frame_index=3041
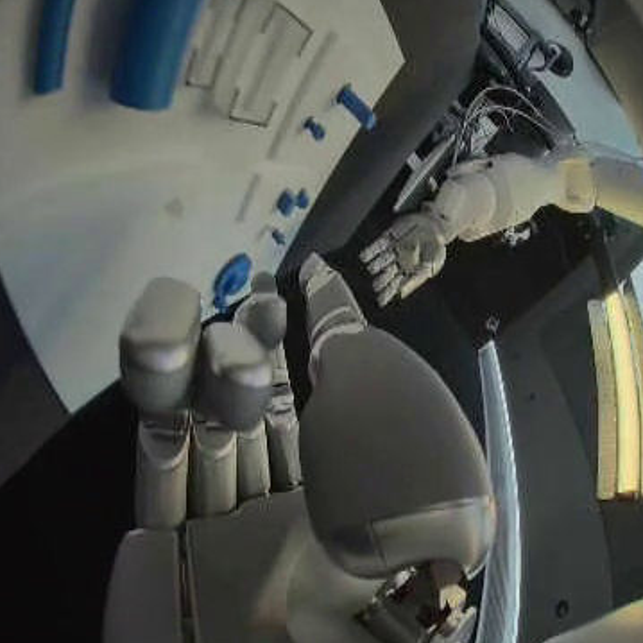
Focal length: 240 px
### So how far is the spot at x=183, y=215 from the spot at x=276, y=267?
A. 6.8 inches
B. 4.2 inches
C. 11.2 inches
C

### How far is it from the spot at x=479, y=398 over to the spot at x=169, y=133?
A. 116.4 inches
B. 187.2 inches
A

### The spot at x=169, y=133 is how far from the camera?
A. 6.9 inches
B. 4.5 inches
B

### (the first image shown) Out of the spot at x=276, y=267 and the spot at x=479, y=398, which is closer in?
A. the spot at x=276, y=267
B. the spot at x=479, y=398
A

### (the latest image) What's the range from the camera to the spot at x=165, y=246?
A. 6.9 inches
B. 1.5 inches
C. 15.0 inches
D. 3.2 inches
A

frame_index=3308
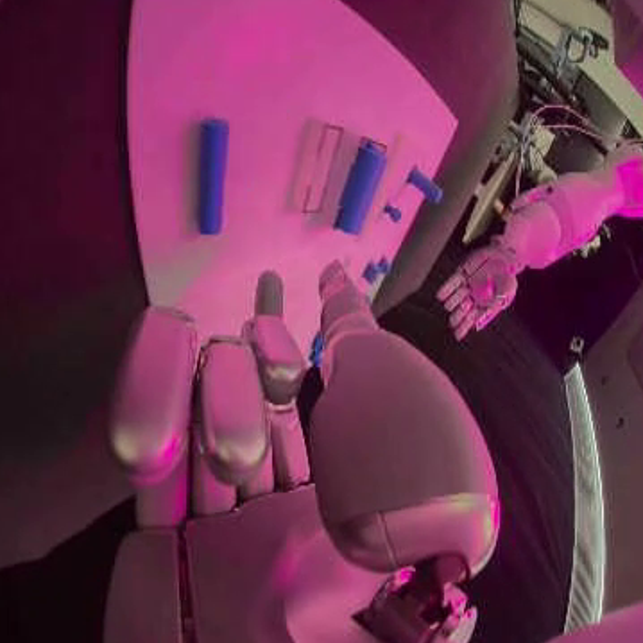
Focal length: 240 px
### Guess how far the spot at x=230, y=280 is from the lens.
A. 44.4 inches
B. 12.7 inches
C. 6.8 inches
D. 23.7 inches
C

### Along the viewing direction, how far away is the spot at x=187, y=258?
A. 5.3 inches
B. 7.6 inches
A

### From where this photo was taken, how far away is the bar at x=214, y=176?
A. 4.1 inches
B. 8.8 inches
A

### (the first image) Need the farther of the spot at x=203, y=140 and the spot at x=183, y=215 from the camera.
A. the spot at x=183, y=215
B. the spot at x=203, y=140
A

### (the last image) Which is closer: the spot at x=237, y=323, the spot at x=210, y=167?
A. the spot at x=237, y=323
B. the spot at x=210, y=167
B

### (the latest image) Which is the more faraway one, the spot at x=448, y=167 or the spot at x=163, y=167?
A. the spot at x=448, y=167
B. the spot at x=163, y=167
A

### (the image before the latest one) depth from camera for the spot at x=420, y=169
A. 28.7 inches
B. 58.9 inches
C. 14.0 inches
B

